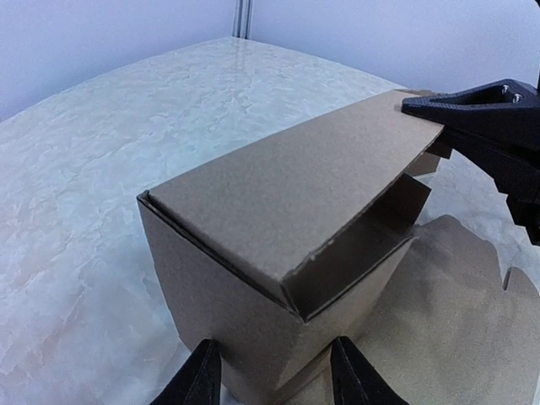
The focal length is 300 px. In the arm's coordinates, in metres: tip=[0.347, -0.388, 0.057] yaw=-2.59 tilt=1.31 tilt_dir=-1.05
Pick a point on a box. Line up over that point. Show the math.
Box: at (219, 288)
Going straight down, the gripper lands at: (274, 350)
Error right in the image ≈ -0.017 m
Error up in the image ≈ 0.001 m
Image right, in the arm's axes = (cos(yaw), sin(yaw)) = (cos(-2.59), sin(-2.59)) = (-0.852, -0.524)
Image up, in the arm's axes = (-sin(yaw), cos(yaw)) = (0.524, -0.852)
Move = error right * image right + error up * image up = -0.017 * (-0.852, -0.524) + 0.001 * (0.524, -0.852) = (0.015, 0.008) m
Target = tip + move = (0.347, -0.388) + (0.015, 0.008) = (0.362, -0.380) m
Distance to move = sqrt(0.015^2 + 0.008^2) = 0.017 m
Lined up already (within 0.02 m)? 0.017 < 0.02, so yes
